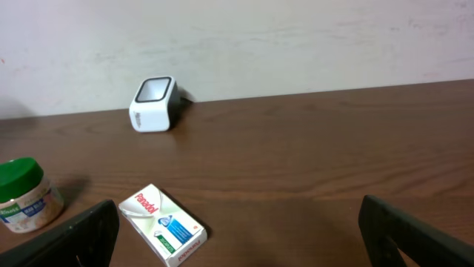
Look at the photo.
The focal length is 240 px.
Panning which way, right or left, would be a mistake if you want the jar centred in the shot?
Answer: right
Which of the gripper's sides, right or left, faces away from the jar from the wrist camera's view?
Answer: right
